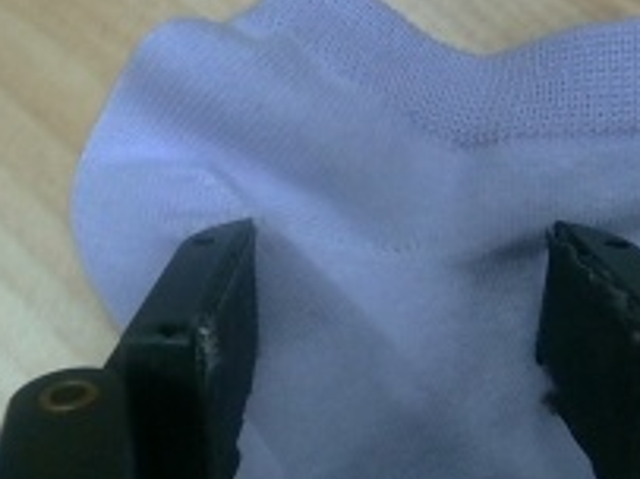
What's the spatial distance between the pale sock seen at column 420, row 187 and pixel column 275, row 55?
A: 60 millimetres
B: 29 millimetres
B
Which one is more distant from the lens: pixel column 212, row 386 or pixel column 386, row 152?
A: pixel column 212, row 386
B: pixel column 386, row 152
B
Depth to the pale sock seen at column 420, row 187, please.
A: 98 millimetres
B: 181 millimetres
A
Estimate the camera's range to pixel column 269, row 45.
A: 70 millimetres
B: 32 millimetres
C: 47 millimetres
D: 103 millimetres
D
